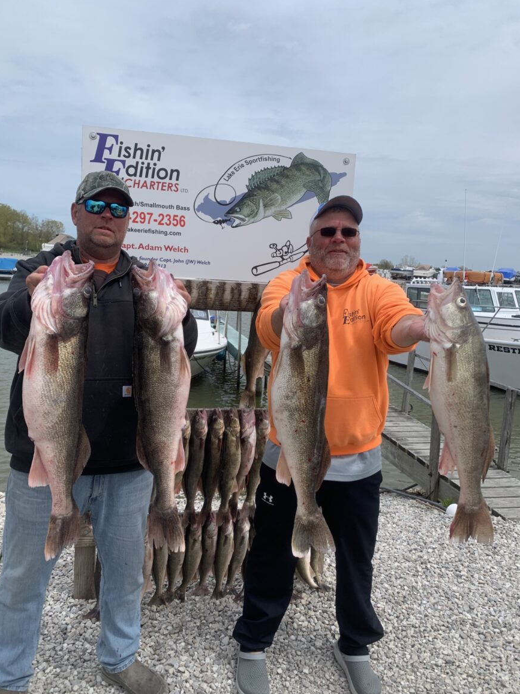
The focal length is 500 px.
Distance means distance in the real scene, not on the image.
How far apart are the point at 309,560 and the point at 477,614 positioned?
143 cm

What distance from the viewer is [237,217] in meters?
4.22

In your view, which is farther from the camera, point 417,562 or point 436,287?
point 417,562

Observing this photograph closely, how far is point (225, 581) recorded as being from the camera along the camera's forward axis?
4.26 meters

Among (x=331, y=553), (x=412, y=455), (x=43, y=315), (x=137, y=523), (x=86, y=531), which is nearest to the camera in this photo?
(x=43, y=315)

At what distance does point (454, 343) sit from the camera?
8.08 ft

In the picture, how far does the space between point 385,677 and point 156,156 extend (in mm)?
4171

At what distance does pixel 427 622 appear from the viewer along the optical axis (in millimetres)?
3994

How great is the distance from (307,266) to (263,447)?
1.55 metres

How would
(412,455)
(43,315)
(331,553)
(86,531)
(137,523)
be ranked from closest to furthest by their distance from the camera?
(43,315), (137,523), (86,531), (331,553), (412,455)

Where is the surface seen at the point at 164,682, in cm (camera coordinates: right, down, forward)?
(-60, 211, 313)

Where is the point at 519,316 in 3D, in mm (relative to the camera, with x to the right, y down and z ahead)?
(9238, -1101, 17811)

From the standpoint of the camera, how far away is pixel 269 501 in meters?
3.12

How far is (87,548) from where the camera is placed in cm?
388

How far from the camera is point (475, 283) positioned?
21.9 metres

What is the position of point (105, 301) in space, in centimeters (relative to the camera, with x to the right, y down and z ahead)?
(-86, -25, 279)

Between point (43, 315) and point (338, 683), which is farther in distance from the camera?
point (338, 683)

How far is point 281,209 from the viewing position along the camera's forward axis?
169 inches

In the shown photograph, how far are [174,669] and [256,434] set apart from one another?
1.67 metres

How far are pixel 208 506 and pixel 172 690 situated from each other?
4.07ft

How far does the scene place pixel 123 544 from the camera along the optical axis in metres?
2.95

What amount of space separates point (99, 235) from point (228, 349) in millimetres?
18388

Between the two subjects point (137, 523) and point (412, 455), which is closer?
point (137, 523)
